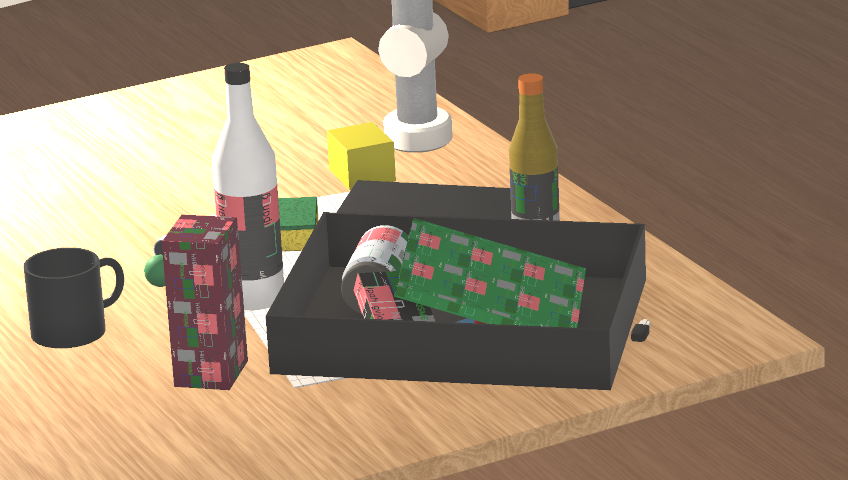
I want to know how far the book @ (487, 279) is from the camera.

Approximately 3.83 metres.

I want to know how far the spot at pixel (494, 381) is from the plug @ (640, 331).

Approximately 0.20 metres.

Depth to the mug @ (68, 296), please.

Approximately 3.84 metres.

